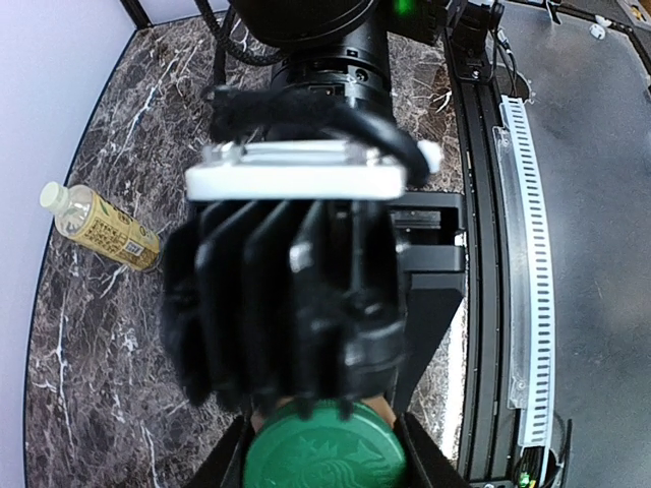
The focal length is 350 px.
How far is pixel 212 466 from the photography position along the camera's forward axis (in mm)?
65

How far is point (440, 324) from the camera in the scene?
0.116m

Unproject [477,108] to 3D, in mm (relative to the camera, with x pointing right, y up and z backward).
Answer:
(257, 220, -490)

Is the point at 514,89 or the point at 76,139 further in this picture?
the point at 76,139

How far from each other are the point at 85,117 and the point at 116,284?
0.412 m

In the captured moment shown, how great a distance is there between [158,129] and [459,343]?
0.586 m

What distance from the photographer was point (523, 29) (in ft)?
1.763

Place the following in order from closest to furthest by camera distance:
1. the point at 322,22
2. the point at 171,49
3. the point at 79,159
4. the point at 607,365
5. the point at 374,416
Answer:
the point at 374,416 < the point at 322,22 < the point at 607,365 < the point at 79,159 < the point at 171,49

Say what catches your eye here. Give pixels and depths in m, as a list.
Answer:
- yellow-labelled bottle (102, 226): 0.342 m

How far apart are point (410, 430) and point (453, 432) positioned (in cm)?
36.1

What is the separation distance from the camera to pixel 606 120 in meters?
0.455

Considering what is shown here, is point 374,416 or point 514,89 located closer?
point 374,416

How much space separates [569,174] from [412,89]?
0.286 metres

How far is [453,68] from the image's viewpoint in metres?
0.516

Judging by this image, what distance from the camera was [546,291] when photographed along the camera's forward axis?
15.45 inches

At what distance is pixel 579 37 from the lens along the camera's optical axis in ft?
1.712

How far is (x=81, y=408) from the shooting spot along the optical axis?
421 mm

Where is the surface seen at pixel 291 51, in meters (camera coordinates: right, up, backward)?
(-0.011, 0.080, -0.128)
